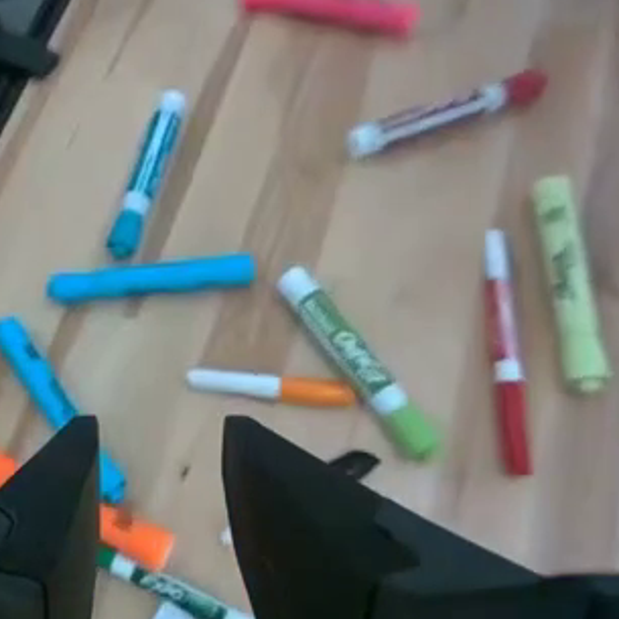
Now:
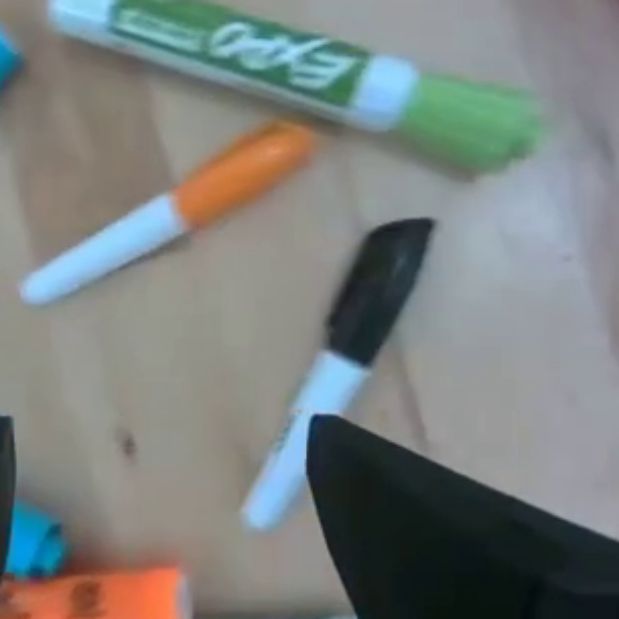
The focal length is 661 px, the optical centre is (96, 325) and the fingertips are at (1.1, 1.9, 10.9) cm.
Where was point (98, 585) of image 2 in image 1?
[132, 522]
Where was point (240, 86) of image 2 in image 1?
[337, 359]
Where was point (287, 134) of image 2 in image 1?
[343, 390]
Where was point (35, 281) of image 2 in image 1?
[194, 373]
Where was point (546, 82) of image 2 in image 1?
[451, 442]
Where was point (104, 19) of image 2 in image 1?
[300, 298]
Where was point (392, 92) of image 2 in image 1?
[392, 402]
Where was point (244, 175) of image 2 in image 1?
[314, 393]
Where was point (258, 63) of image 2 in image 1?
[350, 356]
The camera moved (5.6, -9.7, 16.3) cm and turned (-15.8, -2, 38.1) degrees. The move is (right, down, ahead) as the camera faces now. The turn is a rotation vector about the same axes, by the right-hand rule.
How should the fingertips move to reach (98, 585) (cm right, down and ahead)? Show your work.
In image 1: (132, 522)
Lens distortion: small
With the camera's turn undone = (132, 522) rotated by (15.8, 2, -38.1) degrees = (205, 278)
Disparity in y = 278 - 585 = -307 px
Pixels from centre = 278 - 325 = -47 px
Depth = (focal length × move down - pixels from centre × move ahead) / disparity = (661 × (-9.7) - (-47) × 16.3) / (-307) = (-6411.7 - (-766.1)) / (-307) = -5645.6 / (-307) = 18.4 cm
Right of the camera = (x - centre x) × depth / focal length = (98 - 96) × 18.4 / 661 = 0.1 cm
Down from the camera = (y - centre y) × depth / focal length = (585 - 325) × 18.4 / 661 = 7.2 cm
Offset = (right, down, depth) - fingertips = (0.1, 7.2, 18.4) - (1.1, 1.9, 10.9) = (-1.0, 5.3, 7.5) cm
Is that point where the fingertips would close? no
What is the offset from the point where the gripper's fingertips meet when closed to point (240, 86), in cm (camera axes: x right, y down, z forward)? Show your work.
In image 1: (337, 359)
Lens distortion: small
With the camera's turn undone = (337, 359) rotated by (15.8, 2, -38.1) degrees = (283, 9)
Disparity in y = 9 - 86 = -77 px
Pixels from centre = 9 - 325 = -316 px
Depth = (focal length × move down - pixels from centre × move ahead) / disparity = (661 × (-9.7) - (-316) × 16.3) / (-77) = (-6411.7 - (-5150.8)) / (-77) = -1260.9 / (-77) = 16.4 cm
Right of the camera = (x - centre x) × depth / focal length = (240 - 96) × 16.4 / 661 = 3.6 cm
Down from the camera = (y - centre y) × depth / focal length = (86 - 325) × 16.4 / 661 = -5.9 cm
Offset = (right, down, depth) - fingertips = (3.6, -5.9, 16.4) - (1.1, 1.9, 10.9) = (2.5, -7.8, 5.5) cm
Is that point where the fingertips would close? no
